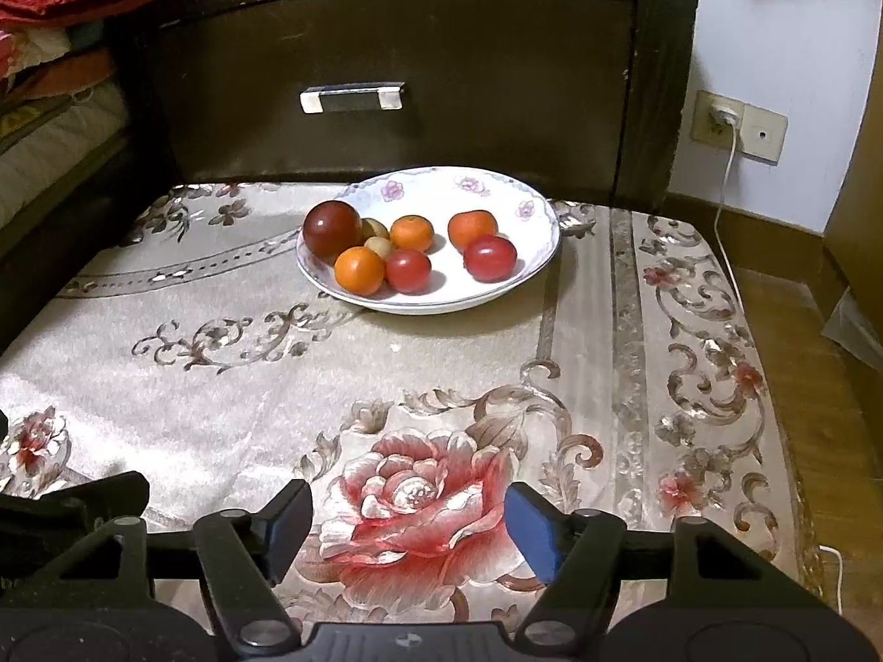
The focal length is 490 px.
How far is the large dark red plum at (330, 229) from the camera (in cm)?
32.1
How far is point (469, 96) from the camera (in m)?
0.341
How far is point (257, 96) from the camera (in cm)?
37.9
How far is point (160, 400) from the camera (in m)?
0.274
